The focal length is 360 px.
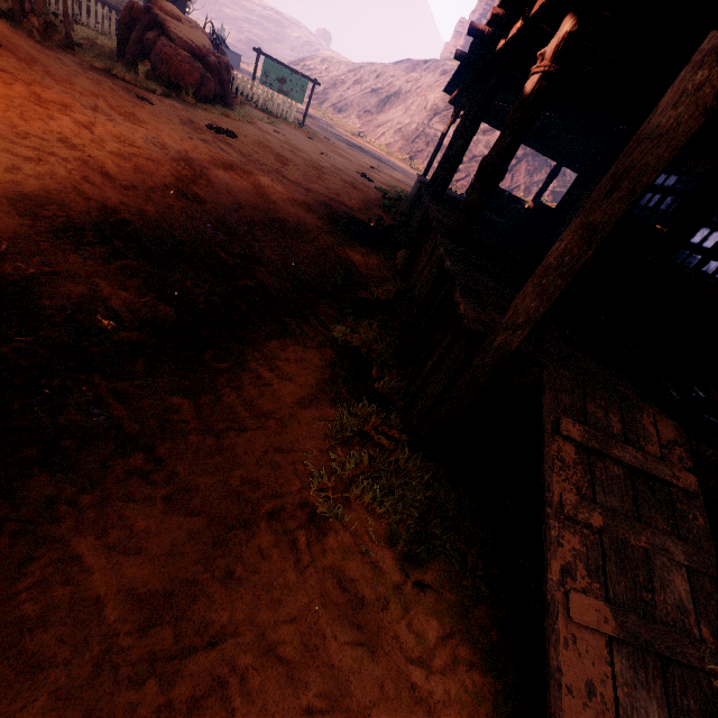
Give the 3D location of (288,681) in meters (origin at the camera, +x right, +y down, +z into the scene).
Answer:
(-0.26, 1.18, 1.32)

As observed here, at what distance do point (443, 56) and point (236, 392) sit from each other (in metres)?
87.5

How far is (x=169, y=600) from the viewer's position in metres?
1.37

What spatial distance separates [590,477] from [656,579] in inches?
20.1

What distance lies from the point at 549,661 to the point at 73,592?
1813mm

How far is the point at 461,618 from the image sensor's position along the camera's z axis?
176 cm

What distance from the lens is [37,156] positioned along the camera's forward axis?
3.81 meters

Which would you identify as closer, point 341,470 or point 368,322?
point 341,470

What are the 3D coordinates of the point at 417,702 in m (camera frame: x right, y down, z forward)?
(0.24, 1.38, 1.44)

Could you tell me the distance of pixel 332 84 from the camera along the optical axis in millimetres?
57781

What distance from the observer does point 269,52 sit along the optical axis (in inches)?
3061

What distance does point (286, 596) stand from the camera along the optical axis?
153 cm

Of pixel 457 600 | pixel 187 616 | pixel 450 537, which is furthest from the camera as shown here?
pixel 450 537

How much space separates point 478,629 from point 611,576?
2.23 ft

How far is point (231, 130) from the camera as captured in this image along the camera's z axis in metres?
10.0

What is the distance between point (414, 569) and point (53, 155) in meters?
5.48

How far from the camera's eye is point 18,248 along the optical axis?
2564 mm

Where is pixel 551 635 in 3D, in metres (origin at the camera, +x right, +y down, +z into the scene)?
(0.79, 1.14, 1.47)

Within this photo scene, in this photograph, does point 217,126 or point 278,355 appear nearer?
point 278,355

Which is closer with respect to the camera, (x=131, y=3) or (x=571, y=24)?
(x=571, y=24)

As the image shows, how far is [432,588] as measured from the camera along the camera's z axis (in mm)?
1802

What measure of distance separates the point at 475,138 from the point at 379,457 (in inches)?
1846

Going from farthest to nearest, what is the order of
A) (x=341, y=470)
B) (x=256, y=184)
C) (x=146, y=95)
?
1. (x=146, y=95)
2. (x=256, y=184)
3. (x=341, y=470)
